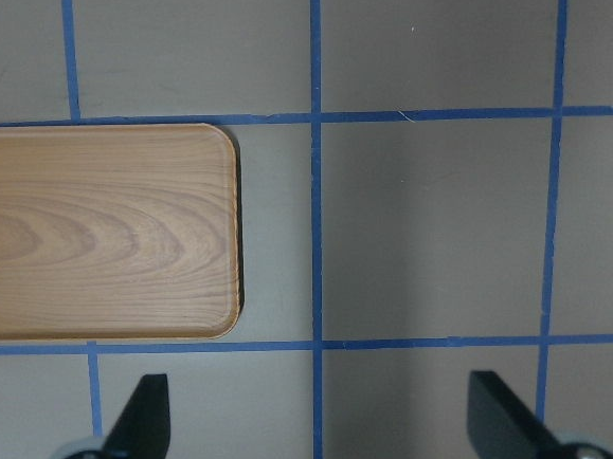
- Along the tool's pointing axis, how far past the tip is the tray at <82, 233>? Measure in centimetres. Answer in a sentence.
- Projected onto the approach axis, the distance from the fingertips to the tray at <82, 233> comes to 35.0 cm.
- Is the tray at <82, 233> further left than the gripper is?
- Yes.
